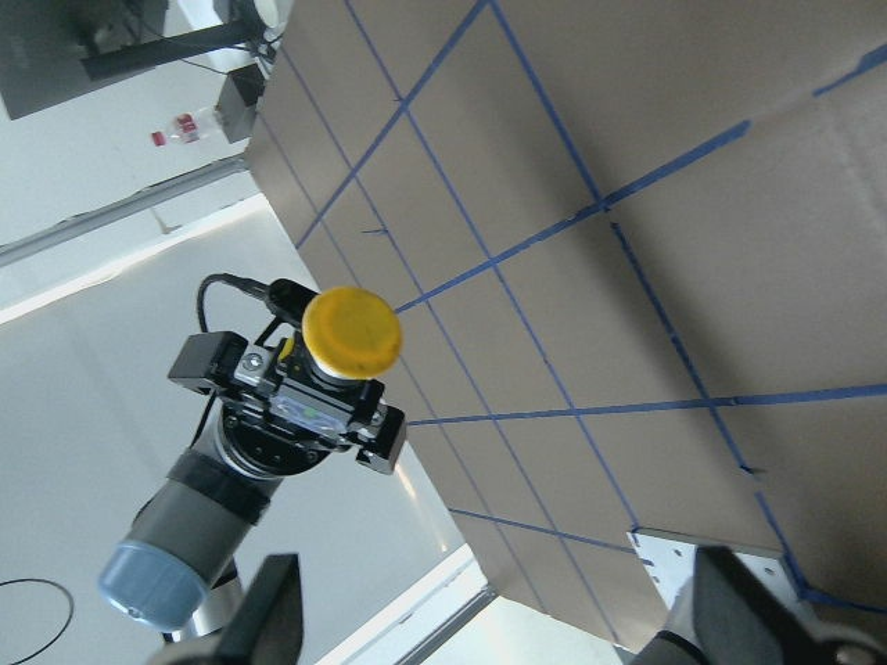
What's the yellow button's width? Use a full sentence.
Answer:
To fit around the yellow button, the fingers should spread 4.2 cm.
What depth does the camera see the yellow button at? Use a full sentence.
Answer:
The yellow button has a depth from the camera of 27.2 cm.
